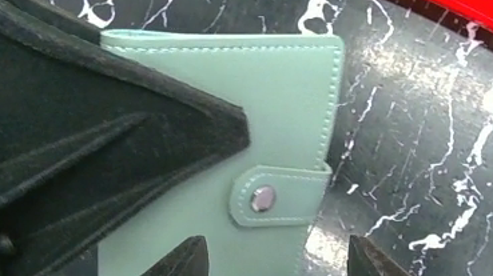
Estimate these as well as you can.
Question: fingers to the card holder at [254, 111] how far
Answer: roughly 44 millimeters

